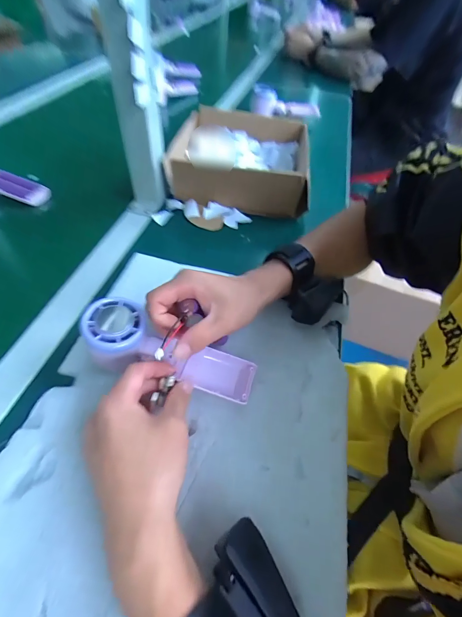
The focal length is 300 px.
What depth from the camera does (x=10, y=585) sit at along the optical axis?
19.8 centimetres

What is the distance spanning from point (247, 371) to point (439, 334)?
0.169m

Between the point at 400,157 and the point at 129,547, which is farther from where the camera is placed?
the point at 400,157

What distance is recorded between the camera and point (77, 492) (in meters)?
0.232

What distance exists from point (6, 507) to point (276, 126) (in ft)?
2.080

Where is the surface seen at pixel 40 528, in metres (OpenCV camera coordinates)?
(-0.138, 0.159, 0.217)

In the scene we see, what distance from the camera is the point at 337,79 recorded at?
1.026 meters

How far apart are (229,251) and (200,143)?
0.749ft

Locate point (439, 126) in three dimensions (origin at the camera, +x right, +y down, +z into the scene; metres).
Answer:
(0.931, -0.814, 1.352)

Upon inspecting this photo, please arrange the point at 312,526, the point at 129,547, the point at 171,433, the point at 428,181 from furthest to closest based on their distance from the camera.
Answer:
the point at 428,181 > the point at 312,526 > the point at 171,433 > the point at 129,547

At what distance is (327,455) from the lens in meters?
0.261

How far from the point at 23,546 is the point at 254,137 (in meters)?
0.638

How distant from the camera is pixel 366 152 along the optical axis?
1.404 m

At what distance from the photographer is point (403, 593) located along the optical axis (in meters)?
0.298

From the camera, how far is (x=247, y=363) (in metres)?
0.300

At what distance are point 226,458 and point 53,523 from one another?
0.135 m

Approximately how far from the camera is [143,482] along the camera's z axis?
0.603 ft

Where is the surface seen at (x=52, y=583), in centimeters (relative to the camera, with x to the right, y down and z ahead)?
(-11.9, 18.4, 20.0)

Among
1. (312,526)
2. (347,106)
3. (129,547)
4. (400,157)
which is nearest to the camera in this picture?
(129,547)

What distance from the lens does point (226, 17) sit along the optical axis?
1.524 m

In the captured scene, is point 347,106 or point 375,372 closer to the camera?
point 375,372

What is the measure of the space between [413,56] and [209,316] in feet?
3.744
